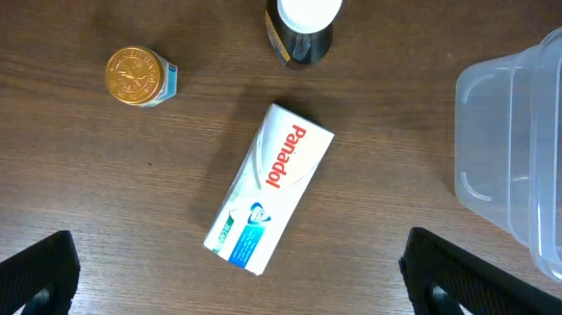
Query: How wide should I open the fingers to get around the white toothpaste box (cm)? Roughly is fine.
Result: 5 centimeters.
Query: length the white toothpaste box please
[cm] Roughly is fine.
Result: 12 centimeters.
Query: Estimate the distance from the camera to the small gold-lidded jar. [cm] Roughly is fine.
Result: 23 centimeters.
